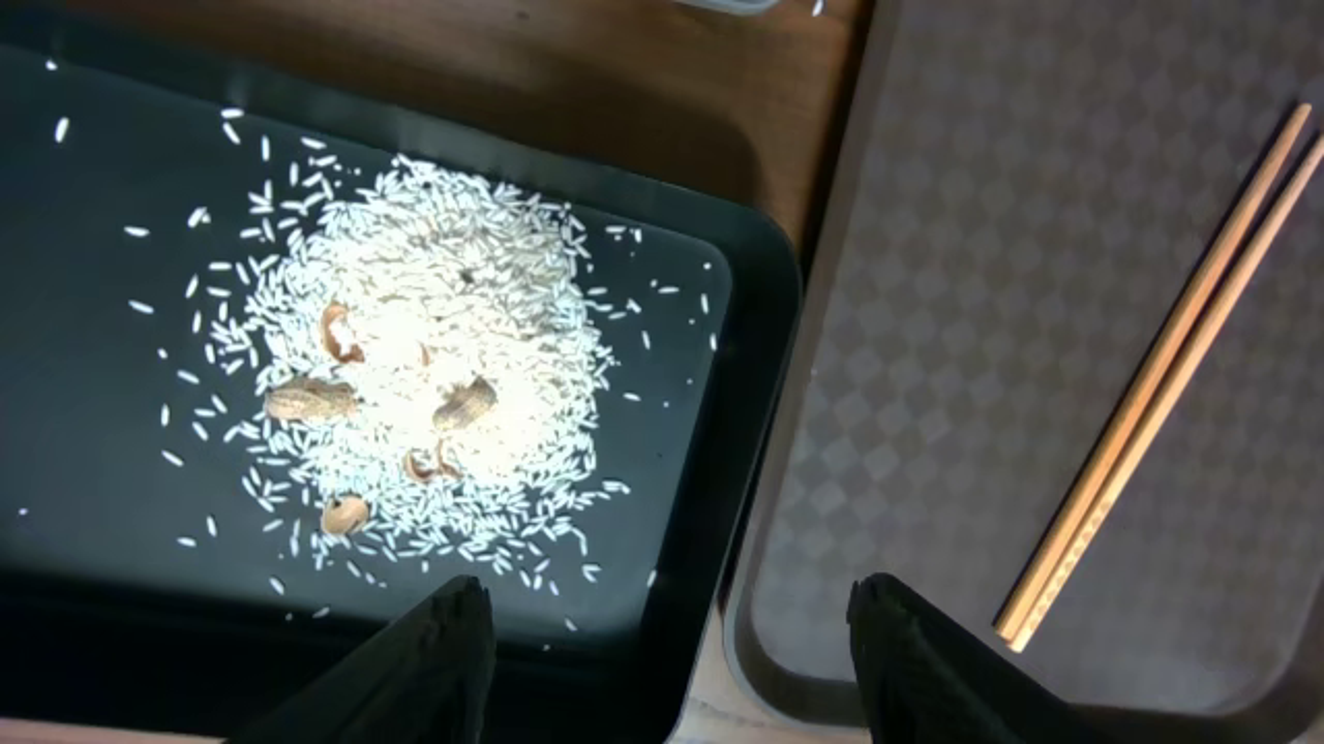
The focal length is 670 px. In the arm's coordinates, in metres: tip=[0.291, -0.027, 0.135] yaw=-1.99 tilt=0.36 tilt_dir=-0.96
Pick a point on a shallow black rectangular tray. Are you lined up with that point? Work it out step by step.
Shallow black rectangular tray: pixel (135, 654)
Where the gripper would land: (586, 410)
Gap right in the image ≈ -0.142 m
Gap up in the image ≈ -0.074 m
Image right, in the arm's axes = (cos(yaw), sin(yaw)) = (cos(-1.99), sin(-1.99)) = (-0.407, -0.913)
Image up, in the arm's axes = (-sin(yaw), cos(yaw)) = (0.913, -0.407)
Move = gap right * image right + gap up * image up = -0.142 * (-0.407, -0.913) + (-0.074) * (0.913, -0.407) = (-0.010, 0.160) m
Goal = tip + move = (0.291, -0.027) + (-0.010, 0.160) = (0.281, 0.133) m
Distance to move = sqrt((-0.010)^2 + 0.160^2) = 0.160 m
Lined up (within 0.02 m)? 0.160 >= 0.02, so no
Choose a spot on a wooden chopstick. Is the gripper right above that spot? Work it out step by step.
Wooden chopstick: pixel (1037, 592)
Where the gripper would land: (586, 410)
Gap right in the image ≈ 0.186 m
Gap up in the image ≈ -0.083 m
Image right, in the arm's axes = (cos(yaw), sin(yaw)) = (cos(-1.99), sin(-1.99)) = (-0.407, -0.913)
Image up, in the arm's axes = (-sin(yaw), cos(yaw)) = (0.913, -0.407)
Move = gap right * image right + gap up * image up = 0.186 * (-0.407, -0.913) + (-0.083) * (0.913, -0.407) = (-0.151, -0.136) m
Goal = tip + move = (0.291, -0.027) + (-0.151, -0.136) = (0.140, -0.163) m
Distance to move = sqrt((-0.151)^2 + (-0.136)^2) = 0.203 m
Lined up (within 0.02 m)? 0.203 >= 0.02, so no
